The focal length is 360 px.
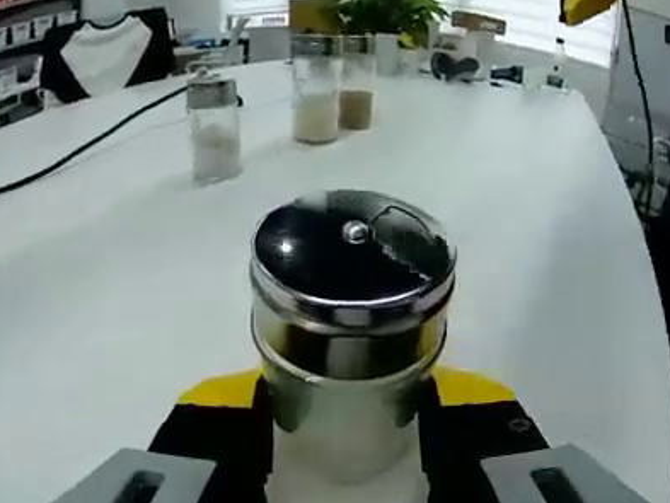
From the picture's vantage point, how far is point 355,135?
424mm

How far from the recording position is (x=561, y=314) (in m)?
0.171

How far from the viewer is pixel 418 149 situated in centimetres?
39.0

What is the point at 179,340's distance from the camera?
0.510ft

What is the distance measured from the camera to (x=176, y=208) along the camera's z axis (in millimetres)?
259

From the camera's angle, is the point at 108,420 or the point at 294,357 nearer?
the point at 294,357

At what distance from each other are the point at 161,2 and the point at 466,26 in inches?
183.39

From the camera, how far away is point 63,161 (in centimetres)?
32.3

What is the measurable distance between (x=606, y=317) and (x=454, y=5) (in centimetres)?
268.9

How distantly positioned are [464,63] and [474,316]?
3.229 ft

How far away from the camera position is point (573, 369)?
5.52 inches

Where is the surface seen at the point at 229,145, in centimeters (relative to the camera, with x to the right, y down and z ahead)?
(-9.4, -9.1, 29.6)

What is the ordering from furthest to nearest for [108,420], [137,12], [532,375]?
[137,12]
[532,375]
[108,420]

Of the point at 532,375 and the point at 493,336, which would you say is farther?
the point at 493,336

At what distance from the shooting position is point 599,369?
0.450 ft

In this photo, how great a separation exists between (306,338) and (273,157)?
1.026ft

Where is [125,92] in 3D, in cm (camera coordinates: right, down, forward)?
(-56.7, -40.4, 76.9)

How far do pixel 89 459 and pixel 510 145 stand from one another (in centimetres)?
52.4

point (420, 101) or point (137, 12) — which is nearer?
point (420, 101)

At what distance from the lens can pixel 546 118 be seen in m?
0.634

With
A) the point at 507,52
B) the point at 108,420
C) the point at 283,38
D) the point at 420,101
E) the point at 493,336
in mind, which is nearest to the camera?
the point at 108,420

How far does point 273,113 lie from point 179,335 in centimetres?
43.8

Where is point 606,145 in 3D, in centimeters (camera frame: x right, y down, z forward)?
(50.1, -18.2, 50.2)
